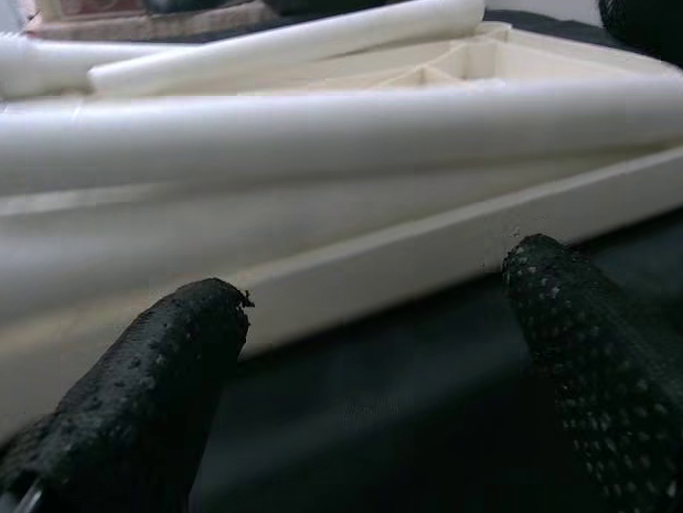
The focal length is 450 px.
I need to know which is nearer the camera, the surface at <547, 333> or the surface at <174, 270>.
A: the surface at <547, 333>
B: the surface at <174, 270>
A

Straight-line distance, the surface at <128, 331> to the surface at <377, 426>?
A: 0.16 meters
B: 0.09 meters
B

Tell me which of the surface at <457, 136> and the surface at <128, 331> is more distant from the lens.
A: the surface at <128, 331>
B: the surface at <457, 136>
B

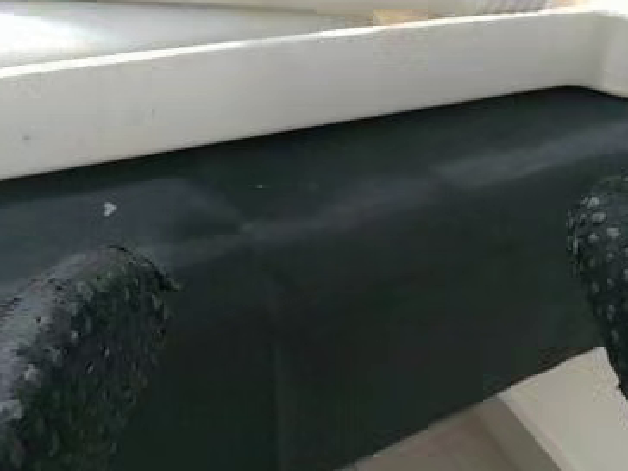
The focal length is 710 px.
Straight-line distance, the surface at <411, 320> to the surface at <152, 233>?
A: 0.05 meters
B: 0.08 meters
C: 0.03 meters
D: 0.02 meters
B

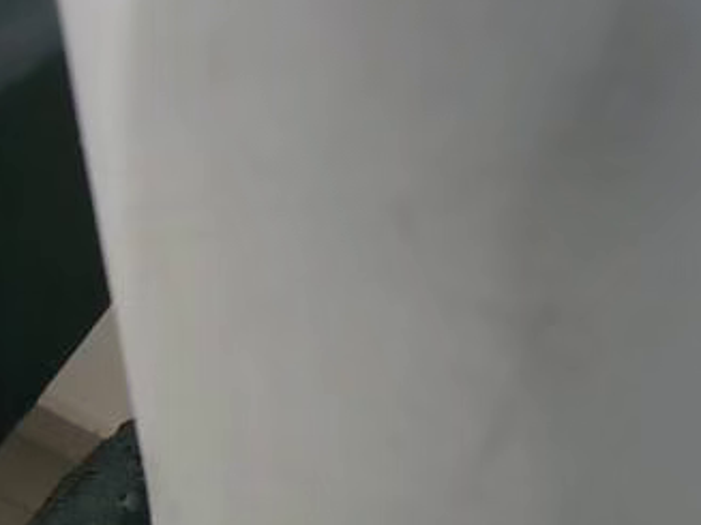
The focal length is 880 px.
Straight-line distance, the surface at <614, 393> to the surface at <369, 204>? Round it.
0.02 meters

